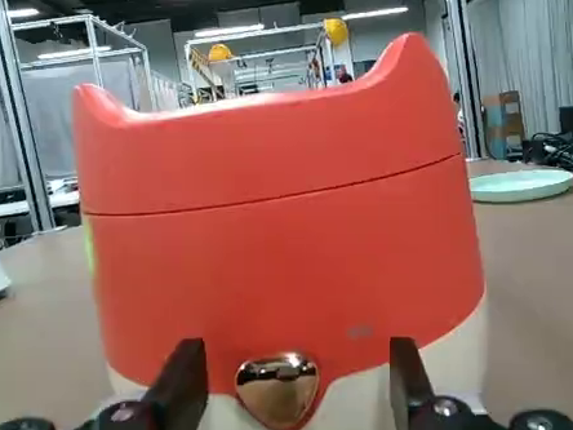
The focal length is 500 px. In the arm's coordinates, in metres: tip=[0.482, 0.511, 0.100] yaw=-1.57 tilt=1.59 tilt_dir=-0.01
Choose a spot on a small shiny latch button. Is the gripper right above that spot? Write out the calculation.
Small shiny latch button: at (278, 388)
Spot straight below the gripper: (300, 352)
Offset right in the picture ≈ -0.008 m
Offset up in the picture ≈ -0.001 m
Picture right, in the arm's axes = (cos(yaw), sin(yaw)) = (cos(-1.57), sin(-1.57)) = (0.001, -1.000)
Picture up, in the arm's axes = (-sin(yaw), cos(yaw)) = (1.000, 0.001)
Move = offset right × picture right + offset up × picture up = -0.008 × (0.001, -1.000) + (-0.001) × (1.000, 0.001) = (-0.001, 0.008) m
New position = tip + move = (0.482, 0.511) + (-0.001, 0.008) = (0.481, 0.519) m
Distance to move = √((-0.001)² + 0.008²) = 0.008 m
Lined up (within 0.02 m)? 0.008 < 0.02, so yes
